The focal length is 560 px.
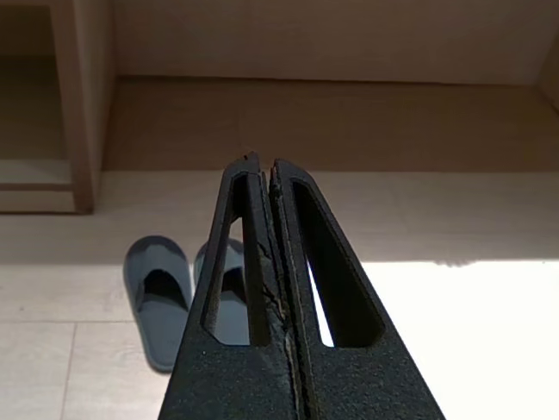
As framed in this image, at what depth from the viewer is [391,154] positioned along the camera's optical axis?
129.6 centimetres

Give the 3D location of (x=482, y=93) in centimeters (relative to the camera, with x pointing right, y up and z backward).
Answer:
(54.7, 31.8, -155.9)

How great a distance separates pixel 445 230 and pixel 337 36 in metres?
0.600

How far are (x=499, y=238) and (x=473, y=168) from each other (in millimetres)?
221

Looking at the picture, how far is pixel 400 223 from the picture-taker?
1.131 meters

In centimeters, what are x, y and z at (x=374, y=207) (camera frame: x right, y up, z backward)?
(18.9, 0.7, -115.6)

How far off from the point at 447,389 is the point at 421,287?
0.646 feet

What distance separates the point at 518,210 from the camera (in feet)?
3.957

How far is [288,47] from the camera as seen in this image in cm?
143.3

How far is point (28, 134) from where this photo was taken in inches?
42.00

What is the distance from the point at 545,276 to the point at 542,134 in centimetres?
50.8

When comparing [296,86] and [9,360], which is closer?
[9,360]

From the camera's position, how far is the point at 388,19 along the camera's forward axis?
56.29 inches

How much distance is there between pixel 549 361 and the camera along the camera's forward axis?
0.935 m

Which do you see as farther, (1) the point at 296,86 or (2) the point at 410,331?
(1) the point at 296,86

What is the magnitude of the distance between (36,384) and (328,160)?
752mm

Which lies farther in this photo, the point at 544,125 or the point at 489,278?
the point at 544,125

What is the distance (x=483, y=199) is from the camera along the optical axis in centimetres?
122.1

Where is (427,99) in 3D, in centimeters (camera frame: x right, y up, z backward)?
(38.6, 29.3, -150.1)

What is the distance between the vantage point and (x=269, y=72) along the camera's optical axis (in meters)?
1.469

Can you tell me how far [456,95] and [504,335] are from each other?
30.69 inches
